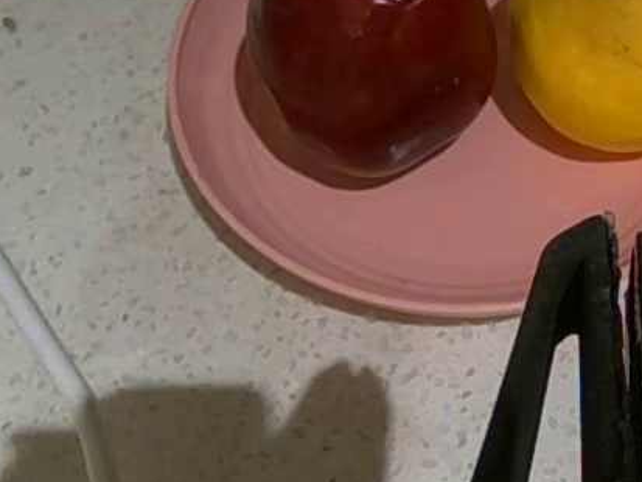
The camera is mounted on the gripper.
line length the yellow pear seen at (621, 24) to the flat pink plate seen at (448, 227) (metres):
0.08
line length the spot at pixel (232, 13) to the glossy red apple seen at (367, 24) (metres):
0.10
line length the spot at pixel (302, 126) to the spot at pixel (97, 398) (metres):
0.10
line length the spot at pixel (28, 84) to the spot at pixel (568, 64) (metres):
0.19
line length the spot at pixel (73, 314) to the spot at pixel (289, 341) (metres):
0.07
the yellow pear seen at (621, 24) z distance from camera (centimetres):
29
